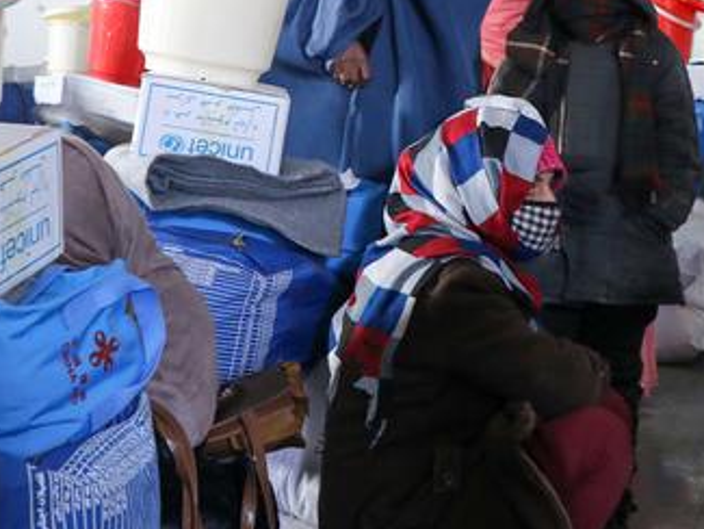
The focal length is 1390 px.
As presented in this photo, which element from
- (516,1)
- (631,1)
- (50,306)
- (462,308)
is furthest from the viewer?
(516,1)

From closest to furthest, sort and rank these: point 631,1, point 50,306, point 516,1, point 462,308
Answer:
point 50,306 → point 462,308 → point 631,1 → point 516,1

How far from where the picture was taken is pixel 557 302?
2.70 metres

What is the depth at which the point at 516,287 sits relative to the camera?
2.27 m

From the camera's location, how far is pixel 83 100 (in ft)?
8.80

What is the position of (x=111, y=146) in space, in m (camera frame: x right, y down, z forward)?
(-0.47, -0.23, 2.72)

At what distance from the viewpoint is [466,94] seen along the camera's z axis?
2.86 metres

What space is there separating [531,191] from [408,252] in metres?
0.25

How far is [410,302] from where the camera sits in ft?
6.89

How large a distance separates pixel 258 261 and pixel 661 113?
0.94 metres

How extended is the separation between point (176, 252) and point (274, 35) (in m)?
0.40

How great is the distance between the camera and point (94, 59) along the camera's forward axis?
3326mm

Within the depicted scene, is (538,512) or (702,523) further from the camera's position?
(702,523)

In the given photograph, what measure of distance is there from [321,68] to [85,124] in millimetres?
481

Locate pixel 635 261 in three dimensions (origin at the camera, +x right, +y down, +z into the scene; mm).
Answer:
(537, -7, 2677)

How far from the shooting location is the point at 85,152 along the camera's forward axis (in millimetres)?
1742

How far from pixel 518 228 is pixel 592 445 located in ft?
1.19

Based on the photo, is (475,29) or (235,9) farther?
(475,29)

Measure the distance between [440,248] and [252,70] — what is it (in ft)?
1.44

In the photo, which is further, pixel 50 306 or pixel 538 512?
pixel 538 512

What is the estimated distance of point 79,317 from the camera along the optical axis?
131 cm

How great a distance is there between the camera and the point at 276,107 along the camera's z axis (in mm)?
2264

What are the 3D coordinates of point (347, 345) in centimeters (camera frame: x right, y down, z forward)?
(-1, 13, 217)
